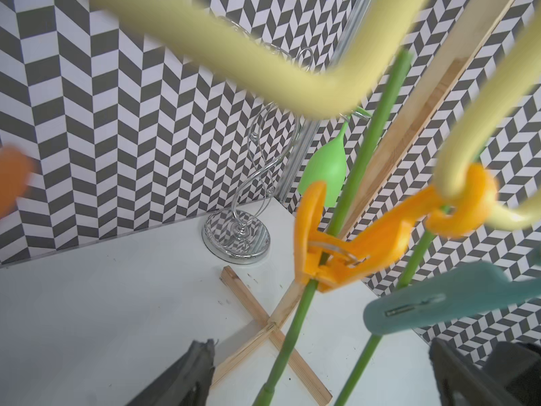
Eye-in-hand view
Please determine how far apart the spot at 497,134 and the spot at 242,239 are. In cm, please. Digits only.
55.4
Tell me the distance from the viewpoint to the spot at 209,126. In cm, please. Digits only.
43.4
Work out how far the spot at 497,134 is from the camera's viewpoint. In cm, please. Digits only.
38.9
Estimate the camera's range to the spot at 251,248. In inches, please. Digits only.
19.2
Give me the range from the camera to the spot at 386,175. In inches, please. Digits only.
8.8
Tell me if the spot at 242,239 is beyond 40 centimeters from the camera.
yes
